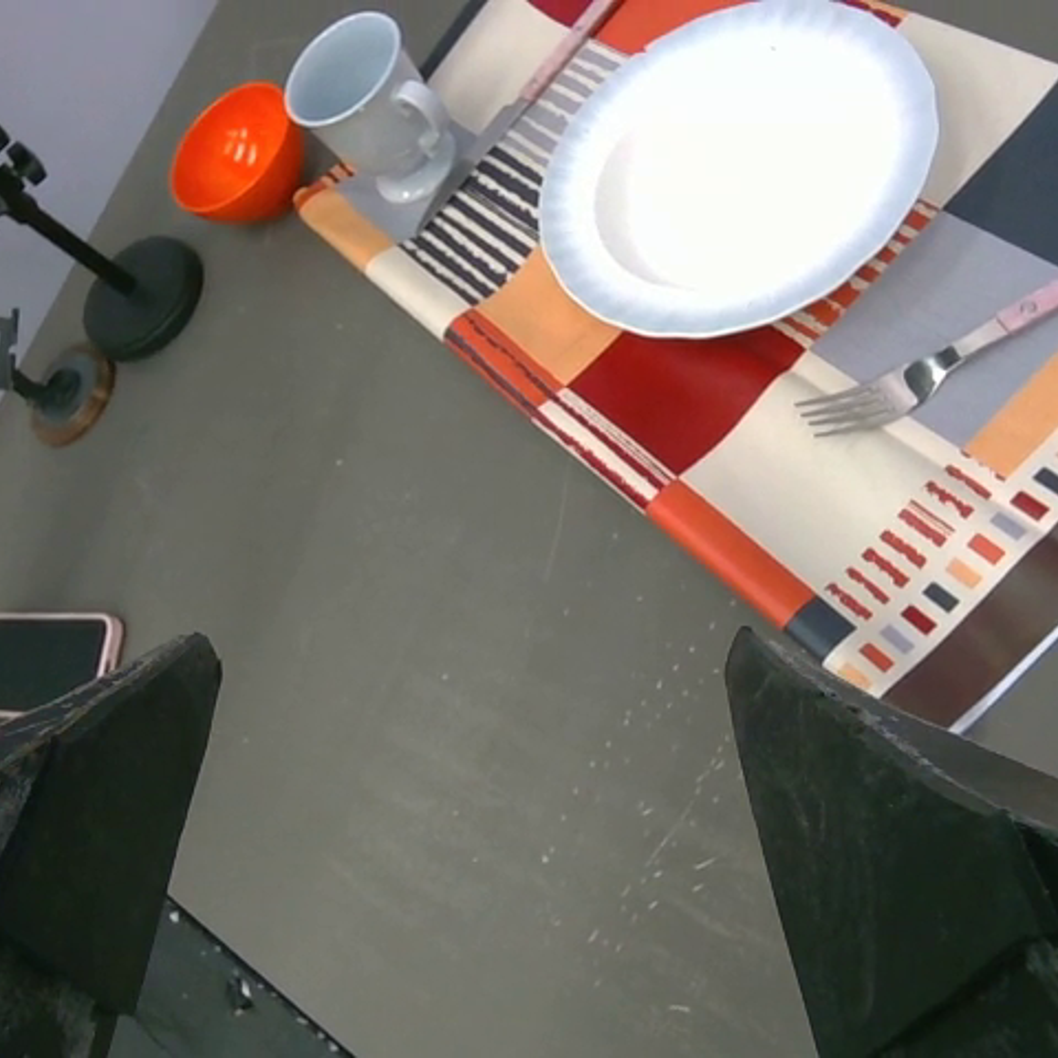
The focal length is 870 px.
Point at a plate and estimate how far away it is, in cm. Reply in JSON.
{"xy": [750, 159], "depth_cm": 47.9}
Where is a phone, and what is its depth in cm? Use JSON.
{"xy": [31, 660], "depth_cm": 62.5}
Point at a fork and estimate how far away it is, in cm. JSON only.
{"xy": [887, 397], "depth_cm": 41.6}
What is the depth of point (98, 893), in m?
0.104
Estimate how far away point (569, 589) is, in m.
0.465
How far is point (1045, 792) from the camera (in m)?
0.084
